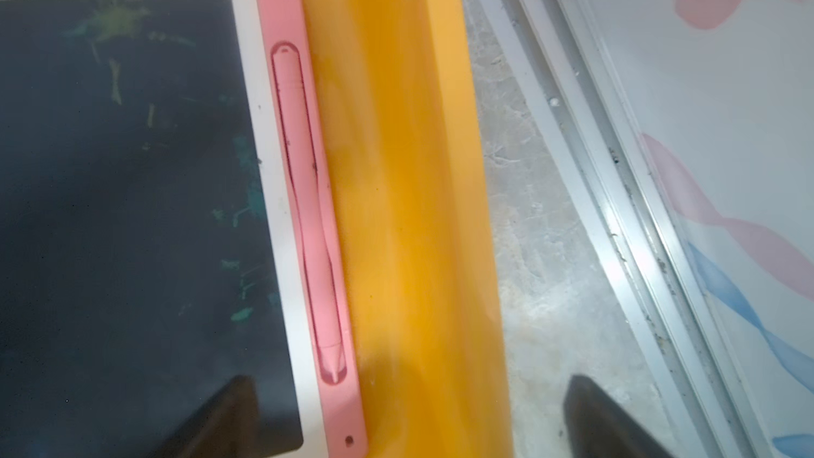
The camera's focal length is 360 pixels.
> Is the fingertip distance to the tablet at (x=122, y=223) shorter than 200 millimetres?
Yes
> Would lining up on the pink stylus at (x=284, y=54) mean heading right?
No
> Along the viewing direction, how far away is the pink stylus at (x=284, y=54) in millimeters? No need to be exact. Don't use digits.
One hundred thirty-seven millimetres
